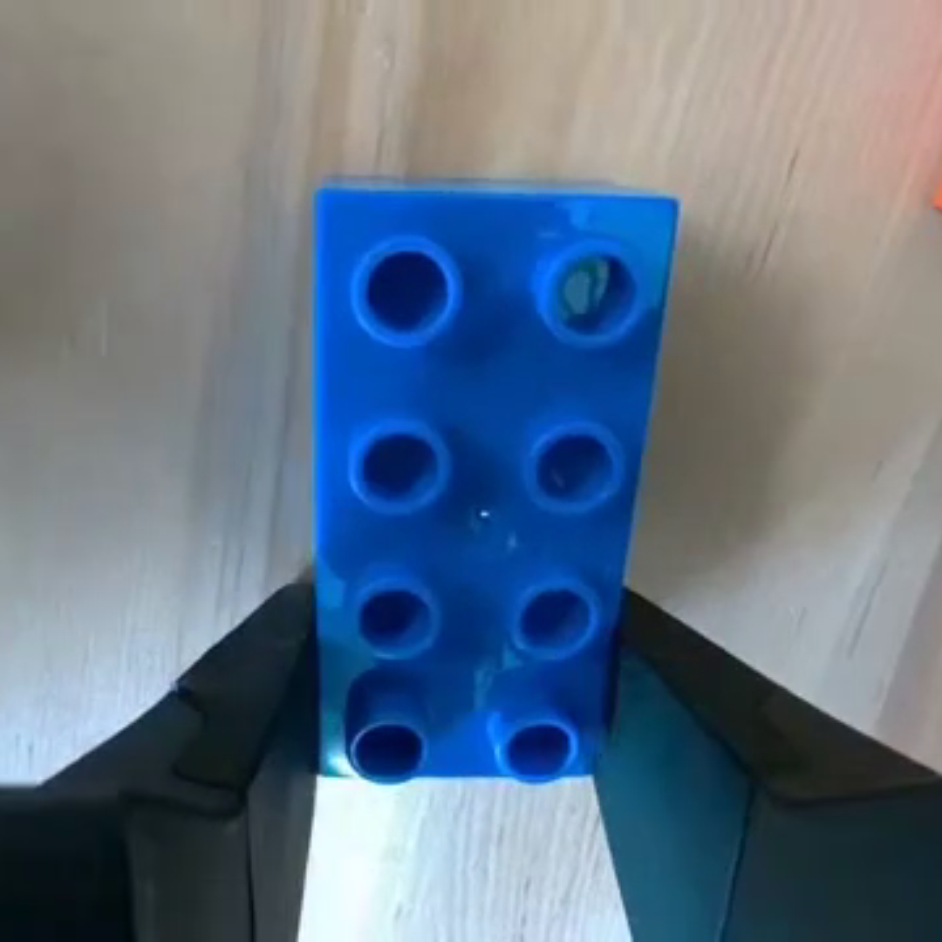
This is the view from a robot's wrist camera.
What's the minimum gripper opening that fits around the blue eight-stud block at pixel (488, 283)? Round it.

about 0.03 m

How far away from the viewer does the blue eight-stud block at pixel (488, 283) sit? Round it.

about 0.07 m

